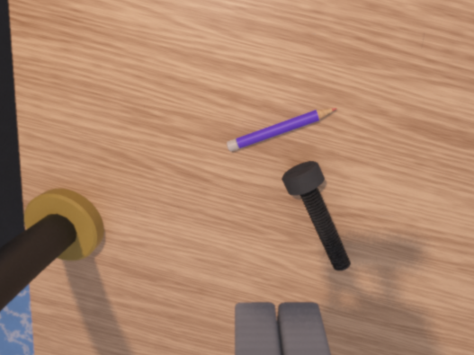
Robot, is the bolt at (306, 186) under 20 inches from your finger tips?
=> Yes.
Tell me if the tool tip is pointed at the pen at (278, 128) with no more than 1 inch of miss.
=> No.
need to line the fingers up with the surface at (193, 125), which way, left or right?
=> Left.
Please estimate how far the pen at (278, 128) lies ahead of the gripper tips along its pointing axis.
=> 9.4 inches.
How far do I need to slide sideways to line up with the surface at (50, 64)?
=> 7.7 inches left.
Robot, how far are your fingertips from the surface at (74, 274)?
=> 16.2 inches.
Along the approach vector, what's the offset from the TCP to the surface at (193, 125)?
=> 10.2 inches.
